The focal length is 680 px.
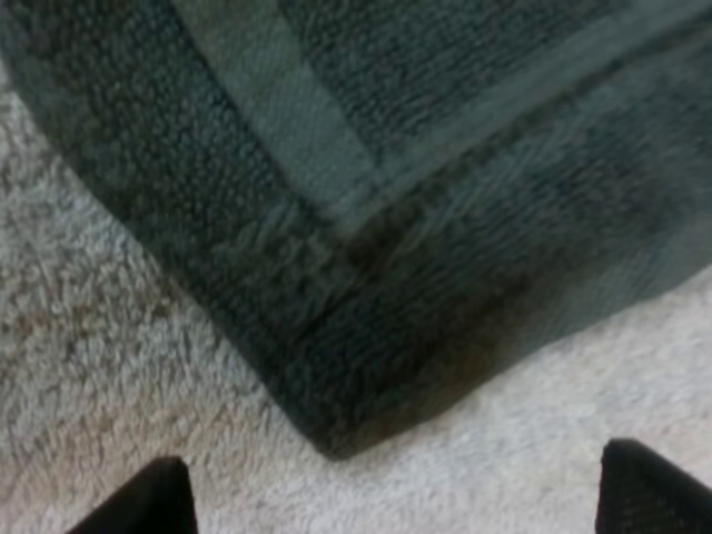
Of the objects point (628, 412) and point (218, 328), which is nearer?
point (218, 328)

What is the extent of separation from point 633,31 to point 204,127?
78mm

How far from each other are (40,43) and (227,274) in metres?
0.05

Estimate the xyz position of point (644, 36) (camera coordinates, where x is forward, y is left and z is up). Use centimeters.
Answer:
(12.4, -5.0, 4.4)

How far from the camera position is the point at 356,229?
12.6 cm

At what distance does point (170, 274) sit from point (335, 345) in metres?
0.04

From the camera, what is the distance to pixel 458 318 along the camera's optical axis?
5.51 inches

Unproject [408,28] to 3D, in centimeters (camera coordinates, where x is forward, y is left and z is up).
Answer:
(11.3, -0.6, 4.2)

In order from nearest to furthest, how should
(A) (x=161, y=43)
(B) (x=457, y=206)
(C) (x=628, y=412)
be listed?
(A) (x=161, y=43), (B) (x=457, y=206), (C) (x=628, y=412)

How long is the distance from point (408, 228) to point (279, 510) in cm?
7.0

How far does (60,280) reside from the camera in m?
0.12

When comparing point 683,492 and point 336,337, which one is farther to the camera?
point 336,337

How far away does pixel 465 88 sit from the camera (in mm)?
120

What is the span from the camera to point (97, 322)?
0.406 ft

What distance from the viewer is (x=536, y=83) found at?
12.3 centimetres

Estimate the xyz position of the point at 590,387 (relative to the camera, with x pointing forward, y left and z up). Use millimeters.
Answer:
(158, -51, -25)

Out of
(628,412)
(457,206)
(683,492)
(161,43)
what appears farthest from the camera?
(628,412)

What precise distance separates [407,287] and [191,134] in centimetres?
5.0

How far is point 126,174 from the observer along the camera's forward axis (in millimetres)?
113

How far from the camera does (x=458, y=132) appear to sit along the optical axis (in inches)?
4.84

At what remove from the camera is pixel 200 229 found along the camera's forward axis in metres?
0.12

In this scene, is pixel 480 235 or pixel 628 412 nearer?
pixel 480 235

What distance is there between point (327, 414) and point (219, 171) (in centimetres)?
5.6
